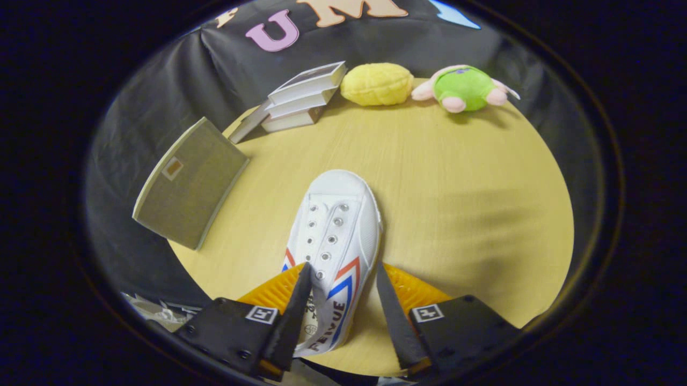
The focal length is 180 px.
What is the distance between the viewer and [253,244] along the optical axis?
9.60 inches

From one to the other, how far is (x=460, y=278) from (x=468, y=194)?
0.386 feet

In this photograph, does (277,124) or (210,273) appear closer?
(210,273)

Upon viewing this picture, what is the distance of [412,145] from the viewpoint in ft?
0.826

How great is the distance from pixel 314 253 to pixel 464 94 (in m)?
0.362

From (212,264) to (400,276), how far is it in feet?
1.131

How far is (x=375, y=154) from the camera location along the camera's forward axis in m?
0.265

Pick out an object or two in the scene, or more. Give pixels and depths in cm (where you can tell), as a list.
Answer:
- black cloth wall (139, 107)
- plush toy (466, 88): 18.9 cm
- grey-green fabric storage box (188, 185)
- yellow plush cushion (377, 84): 27.2 cm
- white canvas shoe (333, 236): 15.7 cm

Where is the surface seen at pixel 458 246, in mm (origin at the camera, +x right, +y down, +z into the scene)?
(122, 59, 160)

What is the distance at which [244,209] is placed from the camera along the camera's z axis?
29.4 centimetres

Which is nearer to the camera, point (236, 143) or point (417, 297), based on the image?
point (417, 297)

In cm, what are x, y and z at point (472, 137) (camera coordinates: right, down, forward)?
(20.8, -12.0, 22.1)

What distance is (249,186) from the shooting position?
326 millimetres

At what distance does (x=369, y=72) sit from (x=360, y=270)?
395 millimetres

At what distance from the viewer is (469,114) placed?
247mm

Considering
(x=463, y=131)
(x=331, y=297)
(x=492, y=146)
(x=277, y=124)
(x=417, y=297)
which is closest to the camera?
(x=417, y=297)

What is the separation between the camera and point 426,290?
9.3cm

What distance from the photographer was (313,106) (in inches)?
13.37
